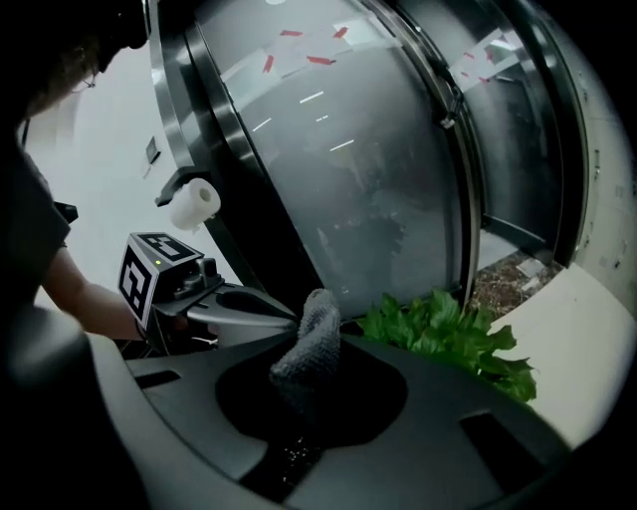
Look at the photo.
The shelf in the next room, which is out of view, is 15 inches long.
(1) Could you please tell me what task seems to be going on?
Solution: Gripping a grey cloth item
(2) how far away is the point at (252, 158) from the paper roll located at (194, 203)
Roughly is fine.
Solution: 30 cm
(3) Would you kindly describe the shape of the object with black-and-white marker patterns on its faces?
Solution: It is shaped like a cube.
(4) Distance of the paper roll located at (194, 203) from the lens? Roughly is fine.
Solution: 27 cm
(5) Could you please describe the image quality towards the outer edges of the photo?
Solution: Dark and distorted, like a fisheye view
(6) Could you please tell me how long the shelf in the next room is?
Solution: 15 inches
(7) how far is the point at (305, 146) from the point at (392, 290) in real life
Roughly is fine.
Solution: 72 cm
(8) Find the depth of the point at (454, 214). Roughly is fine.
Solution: 46 cm
